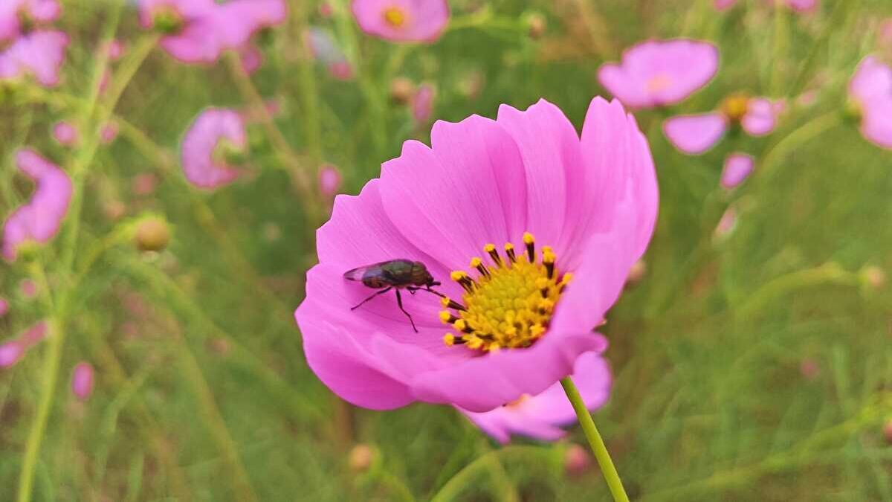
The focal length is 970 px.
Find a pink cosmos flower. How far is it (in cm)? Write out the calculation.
Position in the image: (467, 226)
Edges: (317, 373), (646, 140)
Span in the image = sqrt((646 - 317)^2 + (373 - 140)^2) = 403 px
Physical span: about 4.1 cm
Distance = focal length * physical span / span in the image = 970 * 4.1 / 403 = 9.9 cm
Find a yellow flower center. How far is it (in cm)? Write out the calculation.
Position in the image: (505, 299)
Edges: (446, 343), (556, 259)
Span in the image = sqrt((556 - 446)^2 + (343 - 259)^2) = 138 px
Physical span: about 1.5 cm
Distance = focal length * physical span / span in the image = 970 * 1.5 / 138 = 10.5 cm
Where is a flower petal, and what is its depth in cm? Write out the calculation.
Position in the image: (458, 190)
Edges: (397, 226), (518, 152)
Span in the image = sqrt((518 - 397)^2 + (226 - 152)^2) = 142 px
Physical span: about 1.5 cm
Distance = focal length * physical span / span in the image = 970 * 1.5 / 142 = 10.2 cm
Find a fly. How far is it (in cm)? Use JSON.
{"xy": [394, 280], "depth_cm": 9.8}
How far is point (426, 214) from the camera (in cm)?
10.3
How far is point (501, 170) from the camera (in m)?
0.10
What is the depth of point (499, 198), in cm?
10.7
